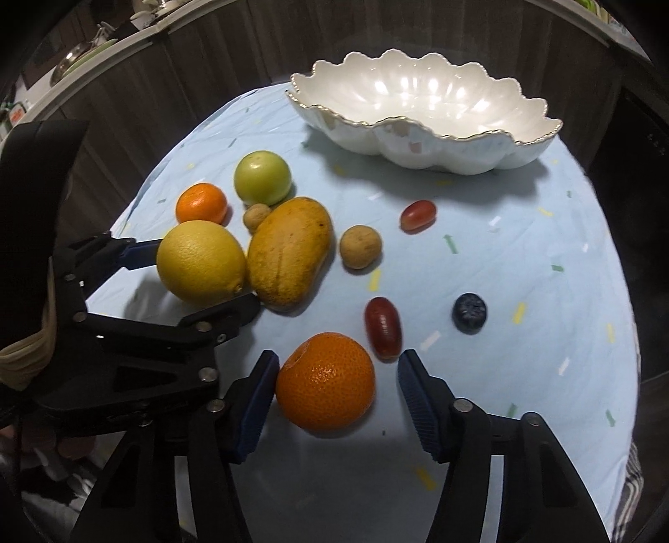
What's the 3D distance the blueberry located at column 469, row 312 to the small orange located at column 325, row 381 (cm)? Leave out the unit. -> 8.6
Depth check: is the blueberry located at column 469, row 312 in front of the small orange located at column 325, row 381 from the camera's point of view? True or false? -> false
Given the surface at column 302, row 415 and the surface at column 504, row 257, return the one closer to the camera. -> surface at column 302, row 415
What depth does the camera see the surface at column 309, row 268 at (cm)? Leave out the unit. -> 14.3
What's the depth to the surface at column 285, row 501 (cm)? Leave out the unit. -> 9.9
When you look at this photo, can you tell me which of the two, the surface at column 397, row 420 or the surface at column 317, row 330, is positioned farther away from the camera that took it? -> surface at column 317, row 330
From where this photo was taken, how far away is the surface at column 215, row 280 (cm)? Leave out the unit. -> 13.1
